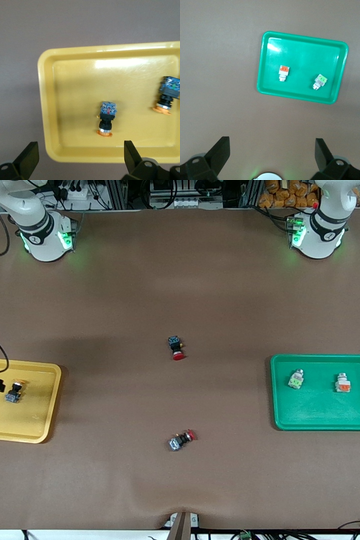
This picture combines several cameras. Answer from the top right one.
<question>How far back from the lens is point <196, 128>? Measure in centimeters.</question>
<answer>Around 72.7 centimeters.</answer>
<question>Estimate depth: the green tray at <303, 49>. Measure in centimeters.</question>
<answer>Looks like 58.3 centimeters.</answer>
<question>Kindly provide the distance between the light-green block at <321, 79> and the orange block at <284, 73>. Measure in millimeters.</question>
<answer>Just about 152 millimeters.</answer>
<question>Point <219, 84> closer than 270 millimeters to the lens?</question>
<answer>No</answer>
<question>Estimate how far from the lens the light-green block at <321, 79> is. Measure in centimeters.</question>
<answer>About 56.8 centimeters.</answer>
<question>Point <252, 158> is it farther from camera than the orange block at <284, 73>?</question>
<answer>Yes</answer>
